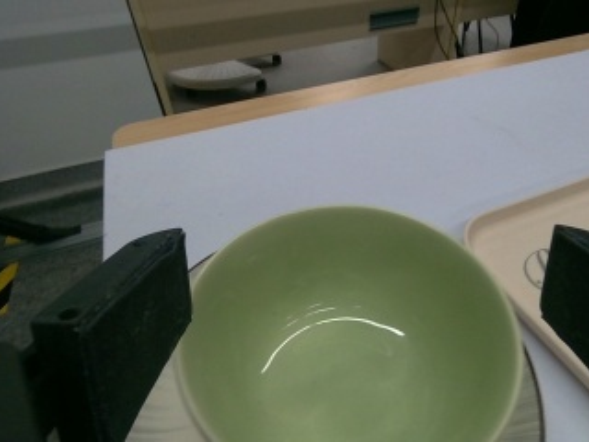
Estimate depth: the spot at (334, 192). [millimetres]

314

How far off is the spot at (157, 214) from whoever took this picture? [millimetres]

309

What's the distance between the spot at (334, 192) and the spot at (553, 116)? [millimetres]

254

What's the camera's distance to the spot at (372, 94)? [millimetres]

443

